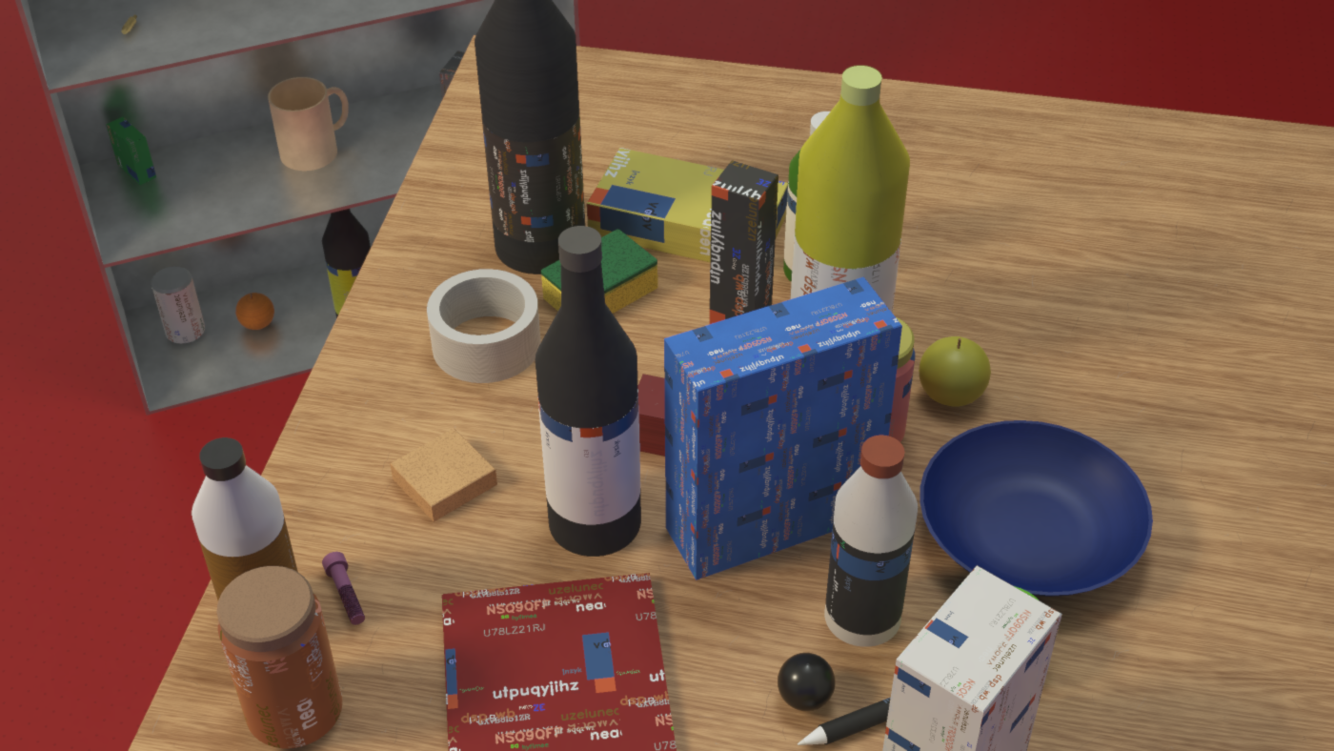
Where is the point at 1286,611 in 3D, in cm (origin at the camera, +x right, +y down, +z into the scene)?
(48.3, 18.4, 134.2)

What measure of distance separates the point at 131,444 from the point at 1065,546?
180.0 centimetres

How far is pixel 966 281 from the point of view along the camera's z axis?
5.301 ft

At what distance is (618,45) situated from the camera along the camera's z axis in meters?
3.53

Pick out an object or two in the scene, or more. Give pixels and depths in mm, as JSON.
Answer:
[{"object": "box", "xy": [773, 421], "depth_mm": 1273}]

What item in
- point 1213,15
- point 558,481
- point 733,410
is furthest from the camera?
point 1213,15

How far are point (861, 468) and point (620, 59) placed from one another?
79.2 cm

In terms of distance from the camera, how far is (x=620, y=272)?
1573 millimetres

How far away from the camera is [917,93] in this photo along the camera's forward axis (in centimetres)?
182.7

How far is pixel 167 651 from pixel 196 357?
1.962 feet

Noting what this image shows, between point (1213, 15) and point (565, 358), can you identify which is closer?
point (565, 358)

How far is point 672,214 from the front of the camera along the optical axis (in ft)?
5.33

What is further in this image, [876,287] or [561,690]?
[876,287]

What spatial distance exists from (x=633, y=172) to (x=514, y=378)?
265 mm

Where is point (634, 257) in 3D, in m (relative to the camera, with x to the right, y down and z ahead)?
(-0.030, -0.108, 1.587)

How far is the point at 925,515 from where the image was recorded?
1.37m

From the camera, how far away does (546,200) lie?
156.5 cm

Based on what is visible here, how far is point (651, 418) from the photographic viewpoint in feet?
4.70
